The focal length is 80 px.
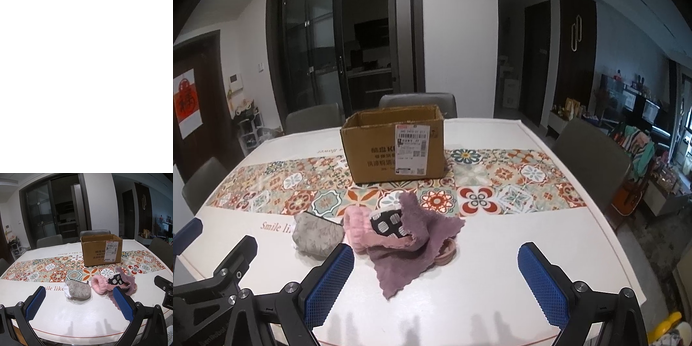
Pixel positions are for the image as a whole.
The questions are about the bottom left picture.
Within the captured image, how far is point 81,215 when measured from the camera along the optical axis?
1589 millimetres

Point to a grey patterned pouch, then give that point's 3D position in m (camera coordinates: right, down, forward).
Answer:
(79, 290), at (-0.024, 0.117, 0.296)

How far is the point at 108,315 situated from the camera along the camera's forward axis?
0.751 ft

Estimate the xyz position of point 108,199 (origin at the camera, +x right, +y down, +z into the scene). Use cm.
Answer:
(45.1, -117.3, 124.0)

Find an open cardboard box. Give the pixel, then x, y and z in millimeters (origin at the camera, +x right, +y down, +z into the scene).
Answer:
(101, 251), at (83, -42, 438)

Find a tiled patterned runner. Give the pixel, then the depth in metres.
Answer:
(48,268), 0.503 metres

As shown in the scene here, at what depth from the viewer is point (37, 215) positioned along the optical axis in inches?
56.43

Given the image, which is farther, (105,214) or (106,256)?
(105,214)

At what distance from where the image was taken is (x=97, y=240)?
1.801 ft

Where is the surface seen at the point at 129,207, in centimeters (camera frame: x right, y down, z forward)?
(173.9, -207.9, 244.3)

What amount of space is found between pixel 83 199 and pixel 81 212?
12.15 inches

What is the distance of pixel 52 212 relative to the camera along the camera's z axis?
1428 millimetres

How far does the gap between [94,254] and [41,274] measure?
1.152 ft

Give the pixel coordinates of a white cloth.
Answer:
[66, 290]

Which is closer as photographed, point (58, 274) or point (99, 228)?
point (58, 274)

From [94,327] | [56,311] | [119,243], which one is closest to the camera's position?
[94,327]

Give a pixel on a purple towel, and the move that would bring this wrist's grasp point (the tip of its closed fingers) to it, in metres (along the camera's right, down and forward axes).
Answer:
(128, 282), offset (0.172, 0.043, 0.146)

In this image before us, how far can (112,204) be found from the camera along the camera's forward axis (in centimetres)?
129.6

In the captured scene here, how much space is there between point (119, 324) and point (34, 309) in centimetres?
26.5

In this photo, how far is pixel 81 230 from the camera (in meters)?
1.78

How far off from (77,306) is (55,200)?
394.2 cm

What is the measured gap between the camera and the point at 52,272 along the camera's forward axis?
46.5cm
